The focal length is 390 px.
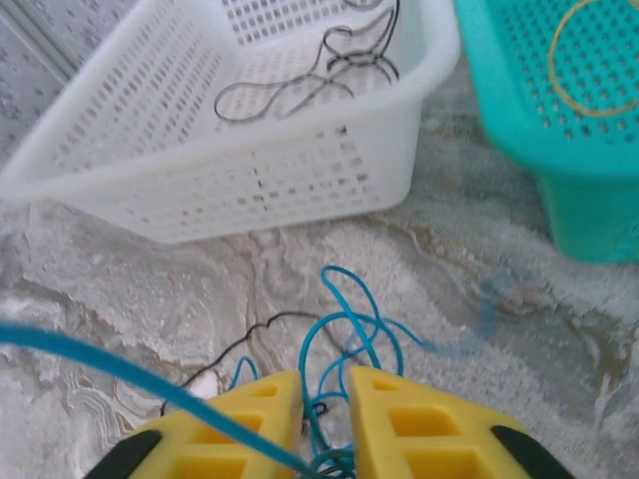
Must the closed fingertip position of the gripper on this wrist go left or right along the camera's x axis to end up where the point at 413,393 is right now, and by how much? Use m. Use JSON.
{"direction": "right", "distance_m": 0.017}

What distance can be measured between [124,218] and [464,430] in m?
0.240

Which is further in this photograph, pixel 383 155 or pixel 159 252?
pixel 159 252

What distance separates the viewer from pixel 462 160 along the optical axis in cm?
25.5

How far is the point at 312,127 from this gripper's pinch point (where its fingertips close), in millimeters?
99

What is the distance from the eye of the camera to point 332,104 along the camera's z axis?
0.508ft

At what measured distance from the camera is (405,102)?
145 millimetres

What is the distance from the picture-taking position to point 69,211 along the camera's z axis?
0.393m

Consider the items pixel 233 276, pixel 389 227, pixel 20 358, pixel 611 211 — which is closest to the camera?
pixel 611 211

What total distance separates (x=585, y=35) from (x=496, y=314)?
23.1cm

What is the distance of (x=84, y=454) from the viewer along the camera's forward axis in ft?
0.725

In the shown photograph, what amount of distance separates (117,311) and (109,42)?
221 millimetres

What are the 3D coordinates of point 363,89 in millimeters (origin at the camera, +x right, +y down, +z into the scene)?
(36, -127, 329)

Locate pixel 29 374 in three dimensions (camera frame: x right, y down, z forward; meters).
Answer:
(-0.207, 0.096, 0.274)

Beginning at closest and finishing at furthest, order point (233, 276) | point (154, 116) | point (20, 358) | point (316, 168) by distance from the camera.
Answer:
point (316, 168) < point (233, 276) < point (20, 358) < point (154, 116)

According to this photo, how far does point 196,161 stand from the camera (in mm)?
169

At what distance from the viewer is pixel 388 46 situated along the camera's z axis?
1.141ft

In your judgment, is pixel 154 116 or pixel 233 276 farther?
pixel 154 116

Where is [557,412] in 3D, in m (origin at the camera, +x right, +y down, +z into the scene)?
(0.097, 0.071, 0.158)

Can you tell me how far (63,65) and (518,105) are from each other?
79.0cm

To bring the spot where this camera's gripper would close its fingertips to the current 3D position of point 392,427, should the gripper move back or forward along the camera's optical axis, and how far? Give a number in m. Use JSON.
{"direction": "back", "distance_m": 0.028}

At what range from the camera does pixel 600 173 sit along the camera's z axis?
0.318 ft

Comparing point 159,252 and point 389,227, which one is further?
point 159,252

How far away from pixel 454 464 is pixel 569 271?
0.166 metres

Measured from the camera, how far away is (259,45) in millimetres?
445

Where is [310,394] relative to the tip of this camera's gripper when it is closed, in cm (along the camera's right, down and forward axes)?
(-0.7, 4.3, 10.4)

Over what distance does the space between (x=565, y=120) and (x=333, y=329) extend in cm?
19.4
